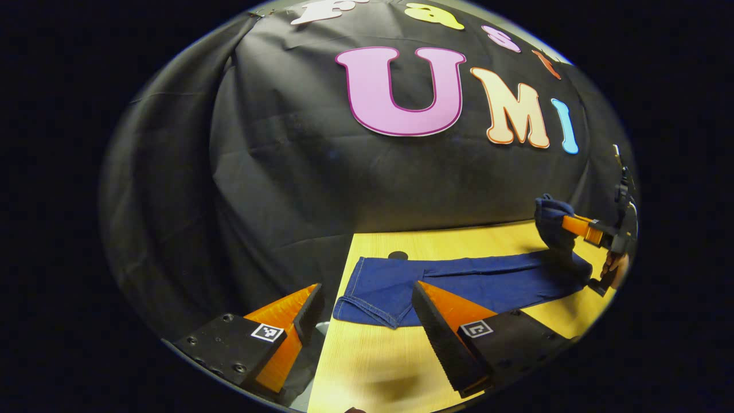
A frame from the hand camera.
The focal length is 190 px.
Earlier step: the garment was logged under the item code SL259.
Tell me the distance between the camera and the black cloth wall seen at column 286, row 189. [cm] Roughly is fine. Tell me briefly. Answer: About 52 centimeters.
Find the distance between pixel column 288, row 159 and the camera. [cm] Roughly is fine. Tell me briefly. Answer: Looks like 47 centimeters.
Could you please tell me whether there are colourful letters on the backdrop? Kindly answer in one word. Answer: Yes
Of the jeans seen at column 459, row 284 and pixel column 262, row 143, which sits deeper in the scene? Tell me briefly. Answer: Pixel column 262, row 143 sits farther back.
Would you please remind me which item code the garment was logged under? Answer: The garment was logged under the item code SL259.
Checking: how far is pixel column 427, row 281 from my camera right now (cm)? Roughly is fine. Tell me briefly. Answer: Approximately 37 centimeters.
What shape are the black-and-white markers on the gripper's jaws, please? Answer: Roughly square
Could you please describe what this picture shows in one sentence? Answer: A fisheye view shows a gripper with orange-lined jaws in front of a wooden table with dark blue denim trousers on it, while another gripper holds part of the fabric at the right and large colourful letters decorate a black cloth behind.
